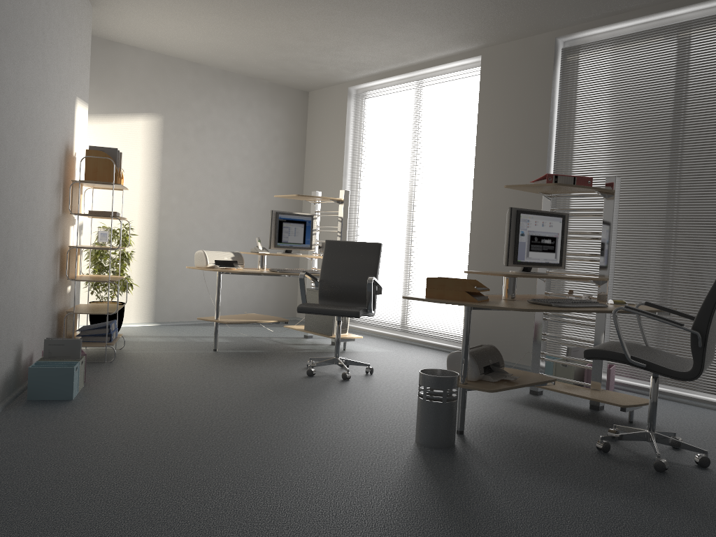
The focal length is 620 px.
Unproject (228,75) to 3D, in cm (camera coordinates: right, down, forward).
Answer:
(-153, -228, 734)

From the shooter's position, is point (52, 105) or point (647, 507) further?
point (52, 105)

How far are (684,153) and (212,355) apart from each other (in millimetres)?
4091

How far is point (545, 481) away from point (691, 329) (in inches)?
38.9

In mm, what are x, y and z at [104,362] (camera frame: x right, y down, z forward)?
(-1948, 723, 4766)

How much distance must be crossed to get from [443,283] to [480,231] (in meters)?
2.61

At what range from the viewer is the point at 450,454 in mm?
3076

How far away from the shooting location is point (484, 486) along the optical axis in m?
2.67

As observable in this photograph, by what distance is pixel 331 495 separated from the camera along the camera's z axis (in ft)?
8.14

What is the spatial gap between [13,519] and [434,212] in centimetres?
504

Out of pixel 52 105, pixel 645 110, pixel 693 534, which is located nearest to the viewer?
pixel 693 534

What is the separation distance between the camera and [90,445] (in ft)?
9.49

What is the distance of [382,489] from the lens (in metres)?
2.57

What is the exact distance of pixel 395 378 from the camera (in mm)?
4807

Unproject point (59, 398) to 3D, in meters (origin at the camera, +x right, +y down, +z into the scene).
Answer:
(-1.75, 0.77, 3.64)

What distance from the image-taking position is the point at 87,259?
6.41 meters

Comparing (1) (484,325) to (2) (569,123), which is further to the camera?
(1) (484,325)

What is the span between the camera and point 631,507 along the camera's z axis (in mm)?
2532

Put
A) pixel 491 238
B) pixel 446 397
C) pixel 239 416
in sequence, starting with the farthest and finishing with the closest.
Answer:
pixel 491 238 → pixel 239 416 → pixel 446 397

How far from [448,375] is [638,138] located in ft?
9.35

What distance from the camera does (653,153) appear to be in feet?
15.8

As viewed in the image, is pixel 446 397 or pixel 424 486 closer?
pixel 424 486

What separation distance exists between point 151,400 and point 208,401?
335mm
